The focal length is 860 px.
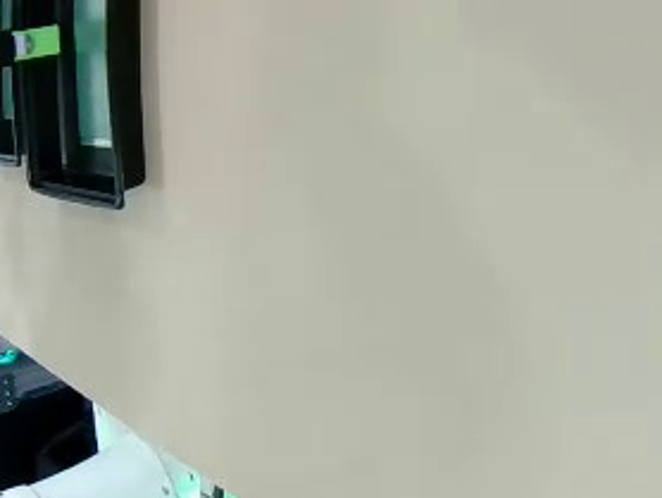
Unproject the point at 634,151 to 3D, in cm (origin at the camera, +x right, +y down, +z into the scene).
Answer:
(11.4, -3.9, 31.0)

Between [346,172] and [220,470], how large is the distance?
25.9 cm

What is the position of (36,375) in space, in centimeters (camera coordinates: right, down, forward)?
(-72.5, 28.8, 199.3)

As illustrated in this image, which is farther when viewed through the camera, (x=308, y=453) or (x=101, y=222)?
(x=101, y=222)

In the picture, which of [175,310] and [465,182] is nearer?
[465,182]

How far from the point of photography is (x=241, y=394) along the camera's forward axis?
0.545 meters

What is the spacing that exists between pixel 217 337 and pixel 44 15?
0.306 meters

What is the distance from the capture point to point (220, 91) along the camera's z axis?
1.648 feet

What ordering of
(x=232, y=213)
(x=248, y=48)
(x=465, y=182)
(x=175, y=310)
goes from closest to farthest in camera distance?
(x=465, y=182) < (x=248, y=48) < (x=232, y=213) < (x=175, y=310)

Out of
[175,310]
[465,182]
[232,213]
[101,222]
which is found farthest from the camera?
[101,222]

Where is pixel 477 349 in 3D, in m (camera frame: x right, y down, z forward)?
(0.067, 0.046, 0.387)

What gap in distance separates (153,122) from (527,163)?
0.986 feet

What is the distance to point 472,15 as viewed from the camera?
0.357 m

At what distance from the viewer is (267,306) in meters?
0.504

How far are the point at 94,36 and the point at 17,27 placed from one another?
0.103m

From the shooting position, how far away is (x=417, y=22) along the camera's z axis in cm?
38.1

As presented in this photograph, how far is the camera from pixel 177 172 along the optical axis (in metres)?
0.553

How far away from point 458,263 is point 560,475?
0.107 metres

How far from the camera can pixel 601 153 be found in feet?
1.056

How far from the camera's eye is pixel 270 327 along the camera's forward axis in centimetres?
50.6

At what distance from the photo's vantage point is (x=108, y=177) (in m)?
0.620

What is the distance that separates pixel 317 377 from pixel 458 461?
0.106 metres

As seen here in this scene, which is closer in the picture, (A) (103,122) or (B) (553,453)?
(B) (553,453)
